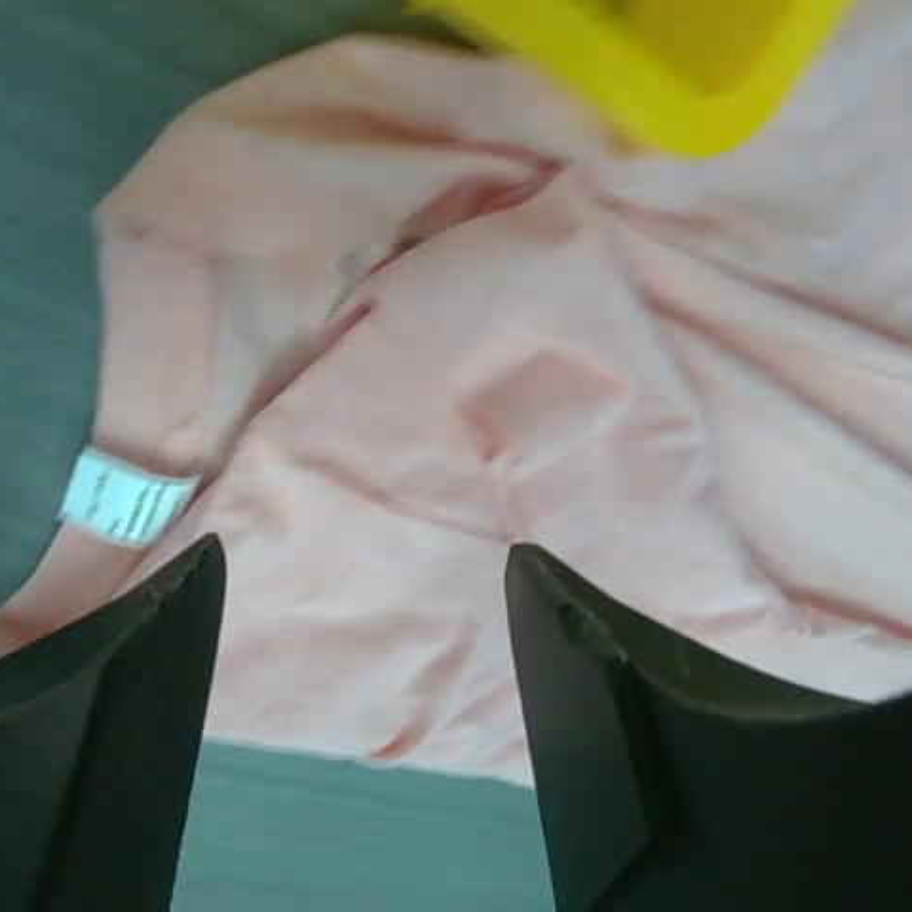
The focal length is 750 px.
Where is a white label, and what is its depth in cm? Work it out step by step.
Pixel: (130, 500)
Edge pixels: (67, 486), (178, 514)
Size in pixels = √((178 - 67)² + (514 - 486)²) = 114 px
Actual size ≈ 3.2 cm
Distance = focal length · actual size / size in pixels = 750 · 3.2 / 114 = 21.1 cm
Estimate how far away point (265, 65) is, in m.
0.177
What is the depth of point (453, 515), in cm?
24.9
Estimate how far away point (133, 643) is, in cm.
9.2
